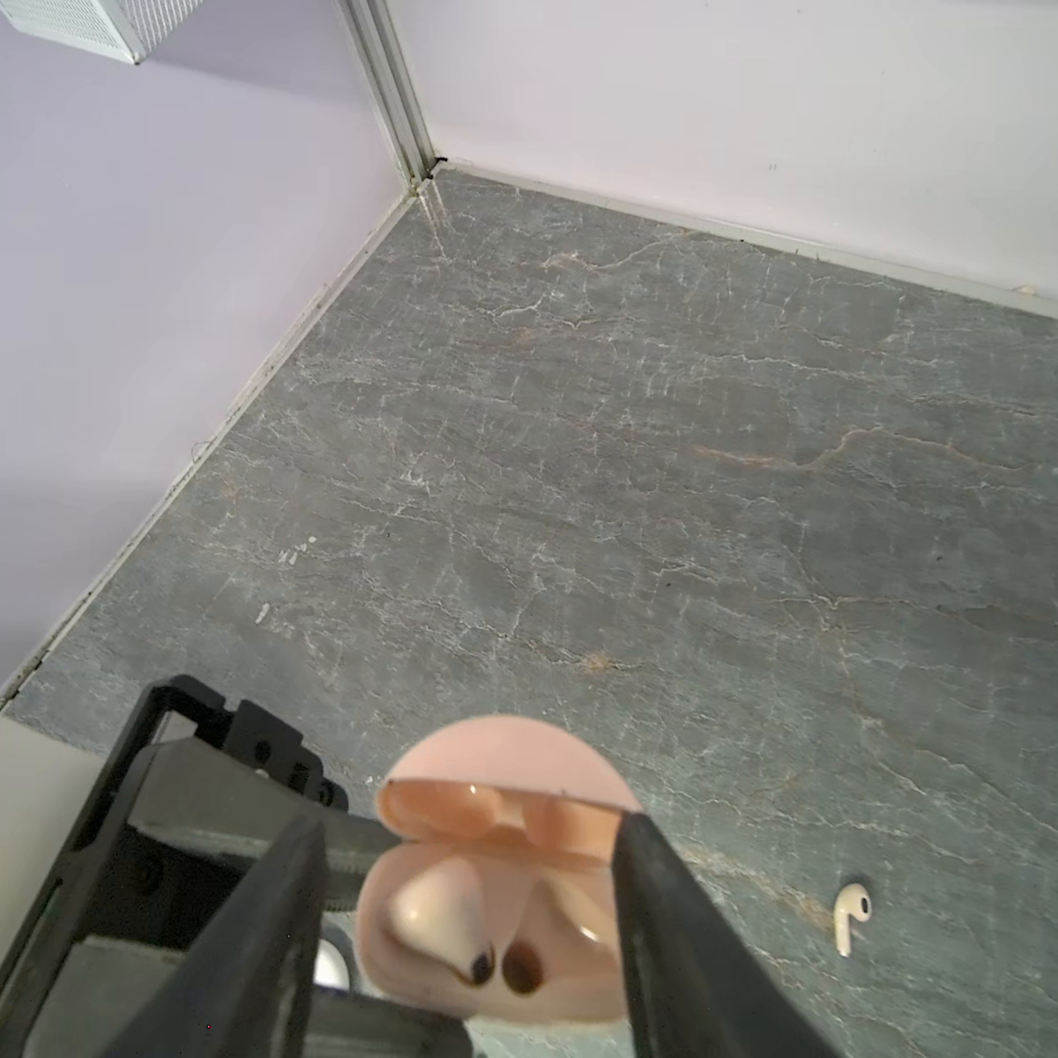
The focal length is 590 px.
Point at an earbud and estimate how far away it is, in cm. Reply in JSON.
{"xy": [437, 920], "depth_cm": 9.2}
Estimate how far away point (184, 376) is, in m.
0.58
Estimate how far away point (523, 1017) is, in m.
0.09
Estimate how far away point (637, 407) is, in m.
0.47
